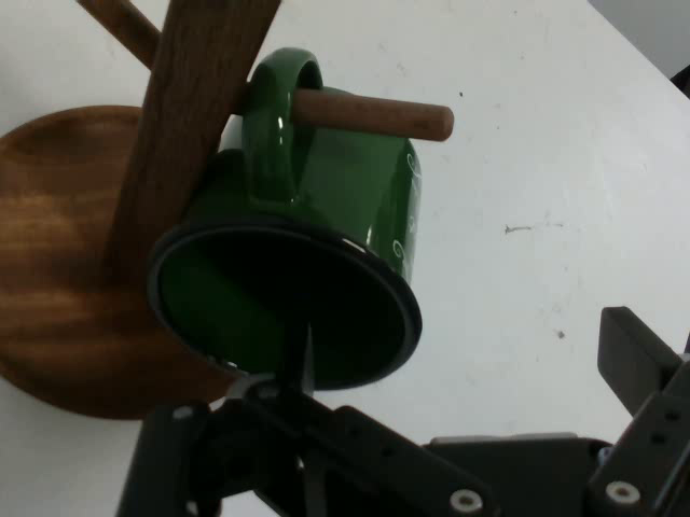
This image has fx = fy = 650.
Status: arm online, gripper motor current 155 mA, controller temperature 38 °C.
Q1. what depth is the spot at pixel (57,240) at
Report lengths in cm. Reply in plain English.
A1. The depth of the spot at pixel (57,240) is 27.0 cm.

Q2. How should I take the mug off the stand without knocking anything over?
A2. Hold the stand steady and gently slide the mug's handle off the end of the wooden peg.

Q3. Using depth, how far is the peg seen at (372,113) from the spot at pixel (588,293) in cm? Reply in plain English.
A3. distance from the peg seen at (372,113) to the spot at pixel (588,293) is roughly 28.7 cm

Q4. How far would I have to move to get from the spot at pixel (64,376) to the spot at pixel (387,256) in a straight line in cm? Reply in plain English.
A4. Going straight from the spot at pixel (64,376) to the spot at pixel (387,256) covers 14.2 cm.

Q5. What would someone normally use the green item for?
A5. It is a mug, normally used for drinking beverages such as coffee or tea.

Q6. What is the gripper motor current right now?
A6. 155 mA

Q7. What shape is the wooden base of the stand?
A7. The wooden base is round, like a flat disc.

